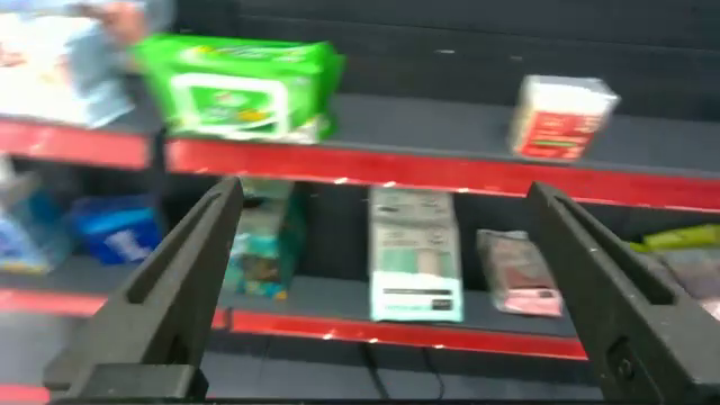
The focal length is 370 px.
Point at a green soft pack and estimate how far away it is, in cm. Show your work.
Pixel: (239, 87)
Opposite edges: (150, 85), (333, 94)
Size in the image = √((333 - 150)² + (94 - 85)²) = 183 px
True size ≈ 19.6 cm
Distance = focal length · true size / size in the image = 370 · 19.6 / 183 = 39.6 cm
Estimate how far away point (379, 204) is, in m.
0.776
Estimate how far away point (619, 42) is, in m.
0.627
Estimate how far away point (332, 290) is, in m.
0.747
